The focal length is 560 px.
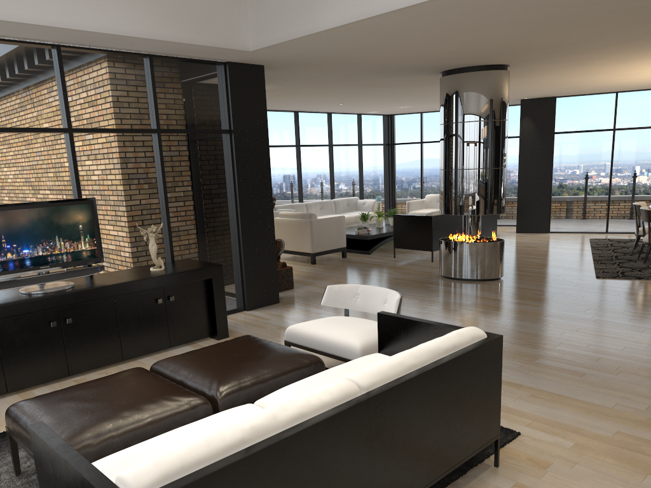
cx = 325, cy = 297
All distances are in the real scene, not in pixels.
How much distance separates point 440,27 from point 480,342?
327 centimetres

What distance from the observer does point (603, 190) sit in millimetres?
11308

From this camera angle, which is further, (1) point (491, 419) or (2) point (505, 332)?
(2) point (505, 332)

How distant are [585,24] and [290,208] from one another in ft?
24.1

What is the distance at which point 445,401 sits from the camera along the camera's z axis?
2579mm

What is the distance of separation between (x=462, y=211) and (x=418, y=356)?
17.5 feet

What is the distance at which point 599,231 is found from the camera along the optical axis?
1151 cm

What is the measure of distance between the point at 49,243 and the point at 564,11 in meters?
4.54

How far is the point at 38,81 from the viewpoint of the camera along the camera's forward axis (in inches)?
189

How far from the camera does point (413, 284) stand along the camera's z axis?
24.8 ft

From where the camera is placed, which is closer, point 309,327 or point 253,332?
point 309,327

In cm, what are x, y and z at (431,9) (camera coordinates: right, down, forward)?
(80, -217, 422)

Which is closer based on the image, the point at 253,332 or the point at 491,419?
the point at 491,419

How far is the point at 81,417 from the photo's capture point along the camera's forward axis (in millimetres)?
2773

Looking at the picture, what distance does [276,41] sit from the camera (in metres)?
5.17

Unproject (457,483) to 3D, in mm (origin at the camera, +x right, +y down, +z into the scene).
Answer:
(683, 965, 2908)

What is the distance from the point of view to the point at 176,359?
357cm

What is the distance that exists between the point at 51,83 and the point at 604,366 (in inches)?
204

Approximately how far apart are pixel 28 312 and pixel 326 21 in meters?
3.35

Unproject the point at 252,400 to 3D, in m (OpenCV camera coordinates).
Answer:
(-0.42, 0.59, 3.22)

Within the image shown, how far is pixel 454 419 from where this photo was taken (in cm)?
266

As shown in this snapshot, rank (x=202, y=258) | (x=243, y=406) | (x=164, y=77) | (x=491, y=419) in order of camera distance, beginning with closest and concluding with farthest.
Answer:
(x=243, y=406), (x=491, y=419), (x=164, y=77), (x=202, y=258)

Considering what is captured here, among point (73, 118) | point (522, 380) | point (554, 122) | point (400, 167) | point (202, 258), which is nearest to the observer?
point (522, 380)
